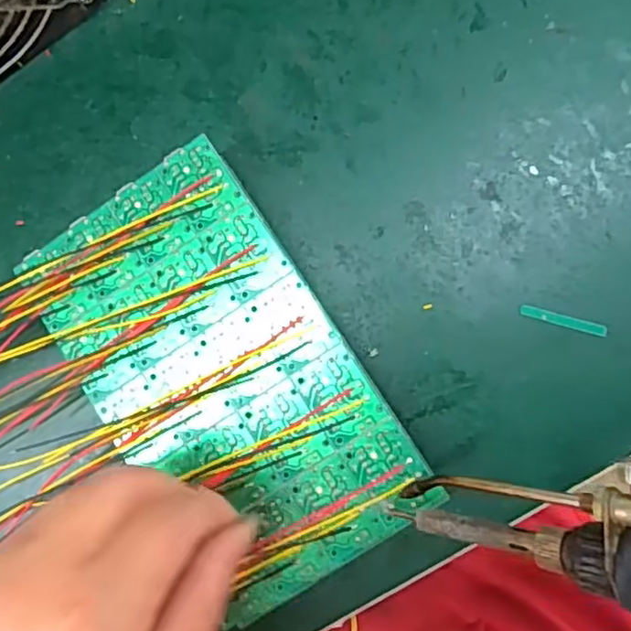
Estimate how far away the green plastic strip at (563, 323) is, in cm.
27.1
